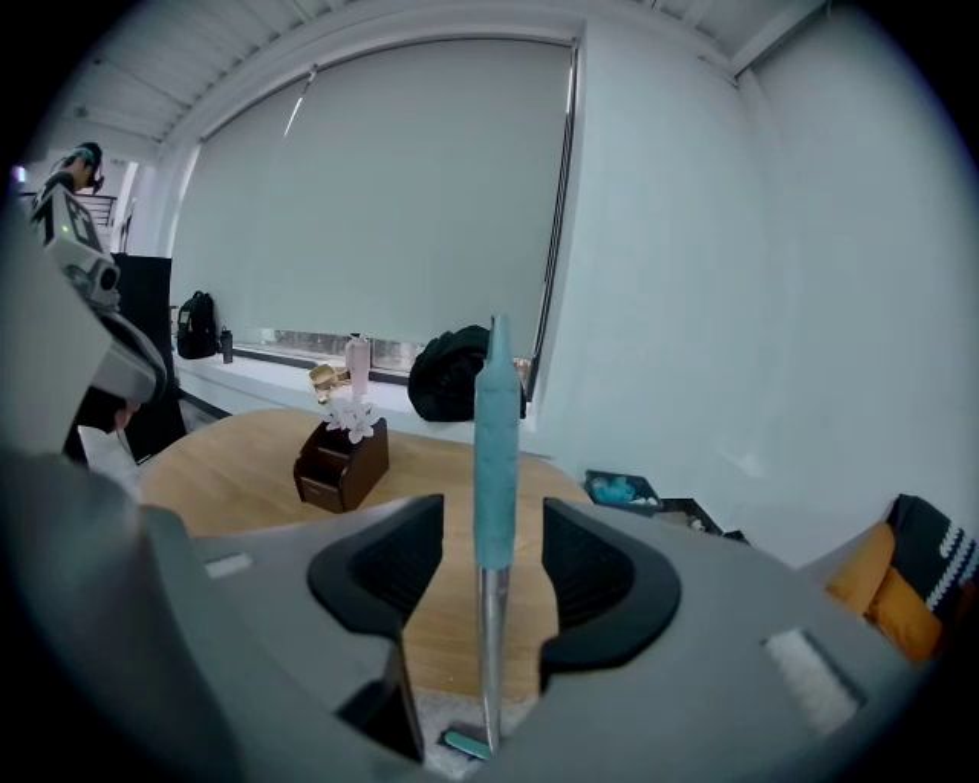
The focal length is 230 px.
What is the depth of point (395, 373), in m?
1.16
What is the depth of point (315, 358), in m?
1.19
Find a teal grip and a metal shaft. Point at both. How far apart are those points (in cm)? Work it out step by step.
Teal grip: at (497, 384), depth ≈ 10.1 cm
Metal shaft: at (494, 583), depth ≈ 10.7 cm
Difference in the image plane ≈ 11.1 cm
Depth difference = 10.7 - 10.1 = 0.6 cm
Straight-line distance = sqrt(difference in the image plane^2 + depth difference^2) = sqrt(11.1^2 + 0.6^2) = 11.1 cm
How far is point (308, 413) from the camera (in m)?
0.58
